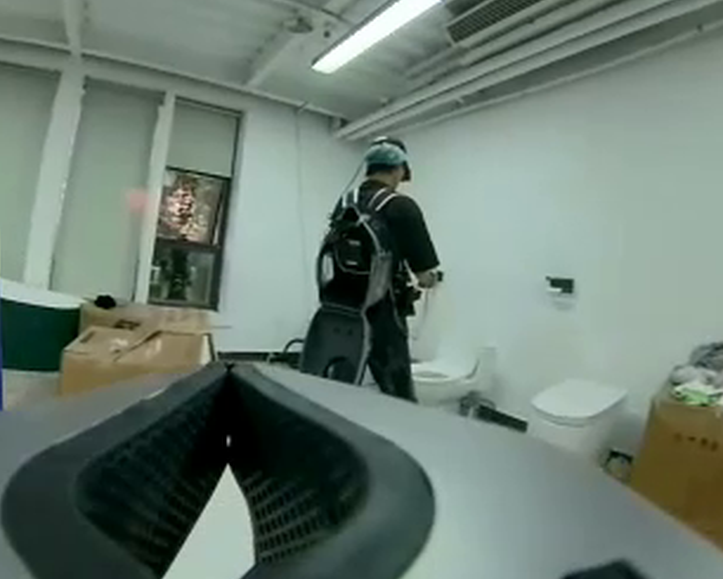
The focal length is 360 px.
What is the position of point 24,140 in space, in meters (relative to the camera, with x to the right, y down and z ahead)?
(-2.692, -1.087, 1.877)

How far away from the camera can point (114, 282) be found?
2.619m

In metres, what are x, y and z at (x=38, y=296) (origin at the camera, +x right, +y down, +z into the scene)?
(-2.182, 0.193, 1.882)

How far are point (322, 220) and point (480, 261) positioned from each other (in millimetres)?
1581

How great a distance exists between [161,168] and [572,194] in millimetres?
3158

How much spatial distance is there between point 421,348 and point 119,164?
3105 mm

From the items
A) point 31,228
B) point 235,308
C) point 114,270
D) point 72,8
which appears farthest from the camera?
point 235,308

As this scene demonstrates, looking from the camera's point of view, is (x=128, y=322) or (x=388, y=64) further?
(x=388, y=64)

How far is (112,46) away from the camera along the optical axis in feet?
6.405

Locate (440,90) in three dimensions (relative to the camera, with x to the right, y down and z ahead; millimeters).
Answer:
(679, -1447, 2533)

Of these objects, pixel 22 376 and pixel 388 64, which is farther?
pixel 388 64

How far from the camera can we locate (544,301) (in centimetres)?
250.3

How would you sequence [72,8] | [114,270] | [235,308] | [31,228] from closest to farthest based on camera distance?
[72,8] < [31,228] < [114,270] < [235,308]

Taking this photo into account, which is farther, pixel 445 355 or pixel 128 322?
pixel 445 355

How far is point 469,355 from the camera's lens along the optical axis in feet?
8.629

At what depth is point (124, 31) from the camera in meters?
1.895

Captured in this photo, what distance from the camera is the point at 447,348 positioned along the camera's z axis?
2.826 meters

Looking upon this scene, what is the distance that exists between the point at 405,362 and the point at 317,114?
9.472 ft

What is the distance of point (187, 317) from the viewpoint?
1961mm

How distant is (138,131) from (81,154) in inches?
22.16

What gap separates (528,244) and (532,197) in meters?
0.324

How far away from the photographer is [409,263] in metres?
1.583

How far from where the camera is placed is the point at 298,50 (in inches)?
96.61
